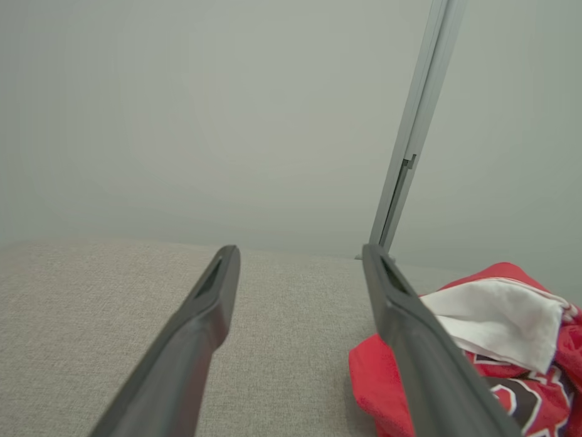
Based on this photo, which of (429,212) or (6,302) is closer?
(6,302)

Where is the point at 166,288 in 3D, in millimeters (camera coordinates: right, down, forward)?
(-131, 74, 338)

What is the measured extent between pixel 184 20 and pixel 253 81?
6.07 inches

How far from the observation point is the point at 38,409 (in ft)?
0.676

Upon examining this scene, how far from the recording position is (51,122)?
592 mm

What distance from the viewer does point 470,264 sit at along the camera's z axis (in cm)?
78.8

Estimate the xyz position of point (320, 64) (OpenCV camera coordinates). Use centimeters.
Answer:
(5.6, -29.4, 58.6)

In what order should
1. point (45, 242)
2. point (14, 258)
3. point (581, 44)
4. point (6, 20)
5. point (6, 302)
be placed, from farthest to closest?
point (581, 44), point (6, 20), point (45, 242), point (14, 258), point (6, 302)

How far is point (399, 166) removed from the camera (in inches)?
26.76

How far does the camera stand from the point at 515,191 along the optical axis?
27.97 inches

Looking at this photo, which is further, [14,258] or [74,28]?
[74,28]

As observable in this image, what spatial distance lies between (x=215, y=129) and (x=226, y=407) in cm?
51.4

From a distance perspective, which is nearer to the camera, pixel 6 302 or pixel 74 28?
pixel 6 302

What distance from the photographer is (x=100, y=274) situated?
13.78 inches

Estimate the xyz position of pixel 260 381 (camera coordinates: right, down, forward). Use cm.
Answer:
(-2.3, 12.5, 24.1)

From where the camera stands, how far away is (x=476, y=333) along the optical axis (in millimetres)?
212

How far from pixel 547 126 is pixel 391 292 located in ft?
2.707

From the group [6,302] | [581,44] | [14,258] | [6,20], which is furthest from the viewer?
[581,44]

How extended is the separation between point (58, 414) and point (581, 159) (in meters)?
1.001

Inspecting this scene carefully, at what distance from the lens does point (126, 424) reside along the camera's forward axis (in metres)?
0.054

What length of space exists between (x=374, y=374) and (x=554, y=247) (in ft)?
2.796

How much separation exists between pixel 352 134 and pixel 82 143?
0.533 m

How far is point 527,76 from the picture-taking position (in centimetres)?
60.9
